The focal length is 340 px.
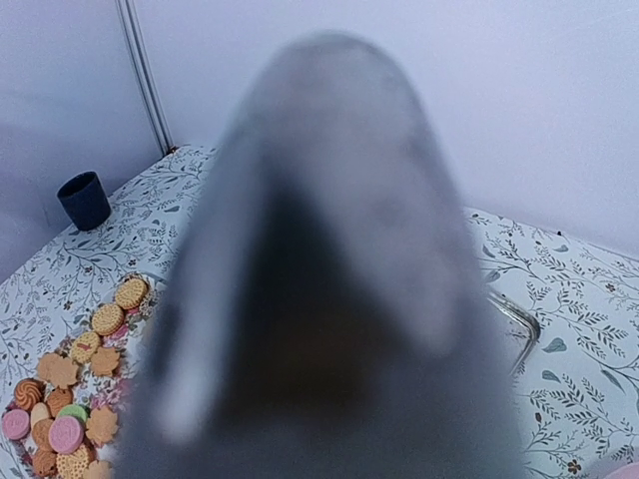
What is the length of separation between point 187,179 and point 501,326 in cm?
60.6

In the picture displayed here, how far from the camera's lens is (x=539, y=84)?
338mm

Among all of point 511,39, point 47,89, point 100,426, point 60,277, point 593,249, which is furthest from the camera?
point 47,89

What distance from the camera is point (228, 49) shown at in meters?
0.546

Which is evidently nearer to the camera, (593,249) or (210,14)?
(593,249)

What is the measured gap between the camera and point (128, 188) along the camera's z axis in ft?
2.144

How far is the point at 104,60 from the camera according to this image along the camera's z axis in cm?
58.5

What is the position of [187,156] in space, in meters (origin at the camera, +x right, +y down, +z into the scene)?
(-0.309, -0.189, 0.729)

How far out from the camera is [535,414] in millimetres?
247

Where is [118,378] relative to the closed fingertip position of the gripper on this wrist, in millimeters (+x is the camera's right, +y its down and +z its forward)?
(-231, 107, 221)

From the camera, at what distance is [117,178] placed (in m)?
0.714

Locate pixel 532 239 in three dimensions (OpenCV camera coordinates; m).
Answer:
(0.300, 0.003, 0.420)

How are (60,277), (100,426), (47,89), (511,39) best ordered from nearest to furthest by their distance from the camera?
1. (100,426)
2. (511,39)
3. (60,277)
4. (47,89)

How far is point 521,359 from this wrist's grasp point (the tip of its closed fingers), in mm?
293

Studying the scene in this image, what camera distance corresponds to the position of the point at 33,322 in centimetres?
38.4

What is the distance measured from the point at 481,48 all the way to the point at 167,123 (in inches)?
28.82

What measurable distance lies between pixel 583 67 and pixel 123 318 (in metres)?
0.657

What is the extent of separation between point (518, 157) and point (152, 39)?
0.763 meters

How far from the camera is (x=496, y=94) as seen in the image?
37.8 centimetres

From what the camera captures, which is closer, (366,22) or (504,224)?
(366,22)

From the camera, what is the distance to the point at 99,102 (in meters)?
0.612

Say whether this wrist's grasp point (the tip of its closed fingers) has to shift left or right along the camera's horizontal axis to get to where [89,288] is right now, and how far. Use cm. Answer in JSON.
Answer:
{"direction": "left", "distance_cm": 35.5}

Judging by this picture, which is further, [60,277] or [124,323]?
[60,277]

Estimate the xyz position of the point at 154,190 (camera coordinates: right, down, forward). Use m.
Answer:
(-0.340, -0.097, 0.631)

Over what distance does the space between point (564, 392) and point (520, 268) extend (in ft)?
0.568

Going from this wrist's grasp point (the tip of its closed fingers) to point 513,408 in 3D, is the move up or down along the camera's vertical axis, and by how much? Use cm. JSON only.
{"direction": "down", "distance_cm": 10.8}

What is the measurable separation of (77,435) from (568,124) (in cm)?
67.4
